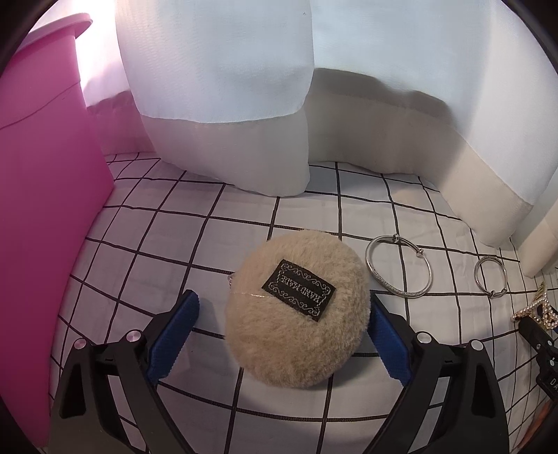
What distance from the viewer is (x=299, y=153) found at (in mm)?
144

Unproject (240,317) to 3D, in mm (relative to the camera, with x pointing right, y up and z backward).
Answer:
(-15, -32, -76)

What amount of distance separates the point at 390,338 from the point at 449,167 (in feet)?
0.58

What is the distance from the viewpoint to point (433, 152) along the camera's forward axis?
0.16 metres

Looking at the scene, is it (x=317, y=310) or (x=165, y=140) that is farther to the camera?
(x=165, y=140)

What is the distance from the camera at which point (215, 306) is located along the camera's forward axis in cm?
11.5

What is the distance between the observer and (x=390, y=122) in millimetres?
150

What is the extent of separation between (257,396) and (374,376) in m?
0.06

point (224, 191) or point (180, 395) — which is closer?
point (180, 395)

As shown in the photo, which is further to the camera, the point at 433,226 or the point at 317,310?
the point at 433,226

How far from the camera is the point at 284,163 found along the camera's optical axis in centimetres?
14.3

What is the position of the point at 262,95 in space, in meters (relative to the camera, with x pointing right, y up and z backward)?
(-0.009, 0.077, -0.102)

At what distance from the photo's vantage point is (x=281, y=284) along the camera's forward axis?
8.1cm

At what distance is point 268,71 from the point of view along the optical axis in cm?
9.2

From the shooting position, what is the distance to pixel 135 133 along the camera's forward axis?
0.19m

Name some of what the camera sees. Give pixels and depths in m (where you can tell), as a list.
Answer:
- pink box (42, 210)
- checked cloth (209, 224): 0.149 m
- round beige fluffy pouch (296, 307): 0.075 m
- smaller silver ring (492, 277)
- large silver bangle (399, 267)

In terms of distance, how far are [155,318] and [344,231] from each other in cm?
12.7

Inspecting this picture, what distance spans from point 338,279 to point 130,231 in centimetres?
15.9
